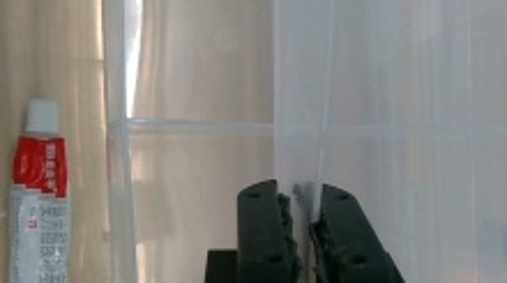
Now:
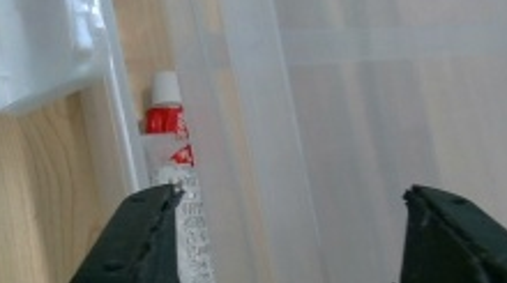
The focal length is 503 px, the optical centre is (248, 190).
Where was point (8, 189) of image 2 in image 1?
out of view
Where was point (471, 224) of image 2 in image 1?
on the gripper
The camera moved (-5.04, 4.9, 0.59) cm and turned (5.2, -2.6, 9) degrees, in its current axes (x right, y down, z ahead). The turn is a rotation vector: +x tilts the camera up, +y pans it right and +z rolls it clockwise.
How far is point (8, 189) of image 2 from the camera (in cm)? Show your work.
In image 1: out of view, so can't triangulate
Depth: about 21.8 cm
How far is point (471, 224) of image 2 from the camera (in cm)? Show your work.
In image 1: it moves with the camera, so can't triangulate
Depth: about 8.5 cm
